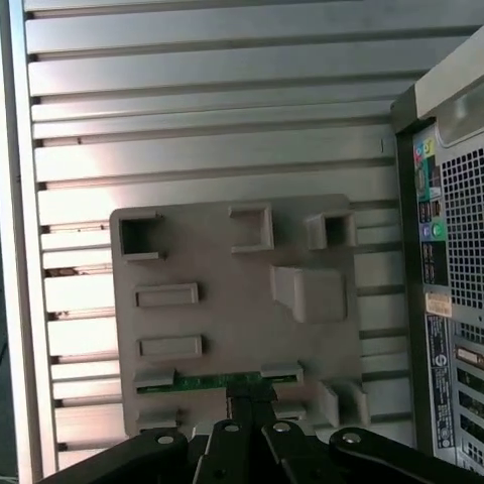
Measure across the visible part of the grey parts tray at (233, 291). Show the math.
Real size ≈ 21.4 cm
Opposite edges: (118, 323), (356, 308)
Size in the image = sqrt((356 - 118)^2 + (323 - 308)^2) = 238 px
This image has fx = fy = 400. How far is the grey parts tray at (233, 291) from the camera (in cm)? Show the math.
Distance = focal length * real size / size in the image = 400 * 21.4 / 238 = 36.0 cm
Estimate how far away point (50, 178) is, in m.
0.363
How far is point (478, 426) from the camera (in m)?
0.317
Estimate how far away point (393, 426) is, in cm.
36.7
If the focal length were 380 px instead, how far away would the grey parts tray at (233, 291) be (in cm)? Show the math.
Distance = focal length * real size / size in the image = 380 * 21.4 / 238 = 34.2 cm
